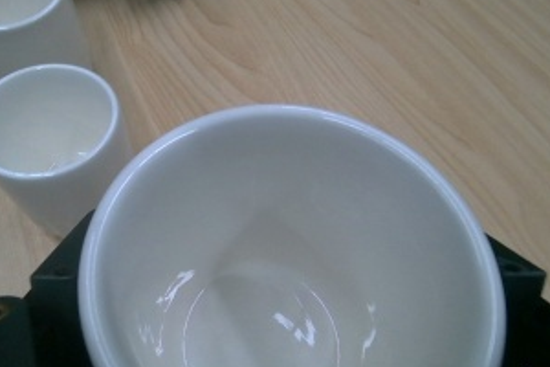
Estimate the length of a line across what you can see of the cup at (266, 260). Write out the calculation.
Actual size: about 7.0 cm
Edges: (81, 260), (494, 260)
Apparent size = 494 - 81 = 413 px
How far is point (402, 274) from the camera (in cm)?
8.2
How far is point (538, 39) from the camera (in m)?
0.315
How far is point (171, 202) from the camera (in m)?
0.085
